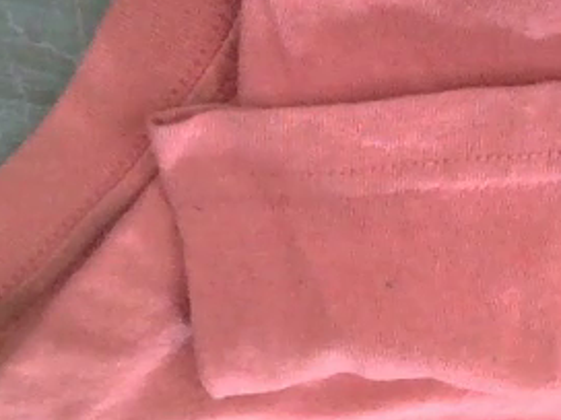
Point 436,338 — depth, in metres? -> About 0.181 metres
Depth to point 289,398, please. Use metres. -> About 0.200 metres
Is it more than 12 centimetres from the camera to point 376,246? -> Yes
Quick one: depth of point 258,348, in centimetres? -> About 18.3 centimetres
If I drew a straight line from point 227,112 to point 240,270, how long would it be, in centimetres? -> About 3.7 centimetres
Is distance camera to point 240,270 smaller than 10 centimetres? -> No
